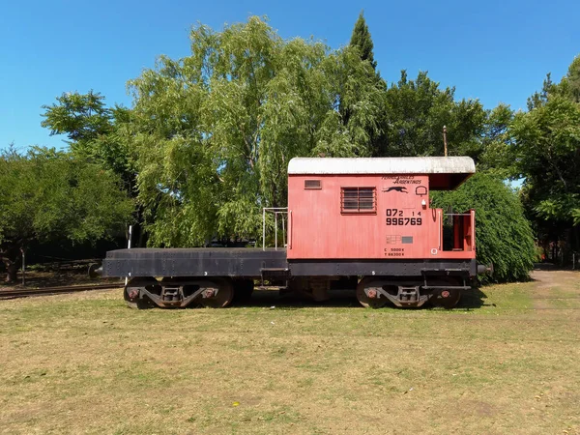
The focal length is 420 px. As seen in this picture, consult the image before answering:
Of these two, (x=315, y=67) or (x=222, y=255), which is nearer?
(x=222, y=255)

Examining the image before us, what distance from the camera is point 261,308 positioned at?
408 inches

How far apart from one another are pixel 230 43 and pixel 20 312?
1261cm

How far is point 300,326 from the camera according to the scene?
8.30 metres

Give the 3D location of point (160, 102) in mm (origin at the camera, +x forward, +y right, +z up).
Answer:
(17344, -5355, 4753)

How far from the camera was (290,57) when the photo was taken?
17500mm

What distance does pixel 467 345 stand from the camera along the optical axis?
6719mm

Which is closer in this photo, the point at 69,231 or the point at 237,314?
the point at 237,314

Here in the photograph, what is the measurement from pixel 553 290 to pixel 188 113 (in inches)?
582

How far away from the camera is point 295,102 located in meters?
16.1

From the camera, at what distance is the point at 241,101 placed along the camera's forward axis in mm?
16625

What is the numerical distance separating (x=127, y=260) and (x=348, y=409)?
7.26m

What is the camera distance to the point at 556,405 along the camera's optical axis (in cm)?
438

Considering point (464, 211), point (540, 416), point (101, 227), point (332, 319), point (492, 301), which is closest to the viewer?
point (540, 416)

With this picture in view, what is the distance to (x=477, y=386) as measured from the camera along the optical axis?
4.97 meters

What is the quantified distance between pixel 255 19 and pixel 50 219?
37.5 ft

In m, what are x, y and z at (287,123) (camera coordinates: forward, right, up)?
(15.84, -0.09, 3.57)

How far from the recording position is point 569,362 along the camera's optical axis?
5.80 meters

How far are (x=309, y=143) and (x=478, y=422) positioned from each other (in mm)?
14874

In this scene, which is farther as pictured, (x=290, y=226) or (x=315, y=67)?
(x=315, y=67)

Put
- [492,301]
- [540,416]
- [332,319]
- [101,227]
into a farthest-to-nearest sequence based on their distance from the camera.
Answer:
[101,227]
[492,301]
[332,319]
[540,416]

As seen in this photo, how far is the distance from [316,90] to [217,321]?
1234 centimetres

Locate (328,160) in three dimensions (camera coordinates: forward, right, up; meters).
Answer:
(9.98, 0.91, 1.35)
